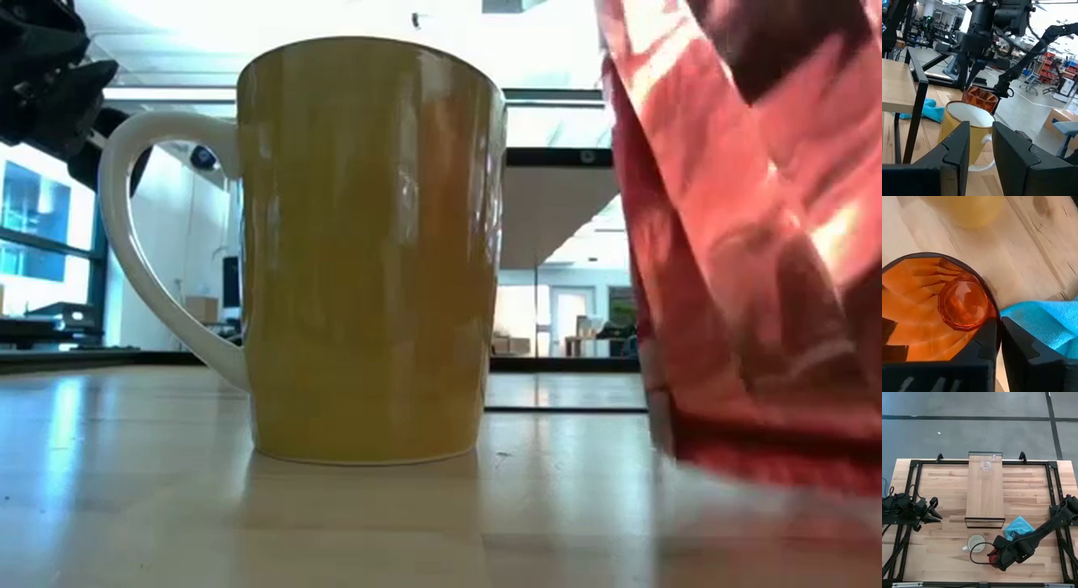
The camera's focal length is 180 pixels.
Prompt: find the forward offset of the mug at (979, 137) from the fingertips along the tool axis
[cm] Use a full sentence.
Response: In the gripper's forward direction, the gap from the tips to the mug at (979, 137) measures 16 centimetres.

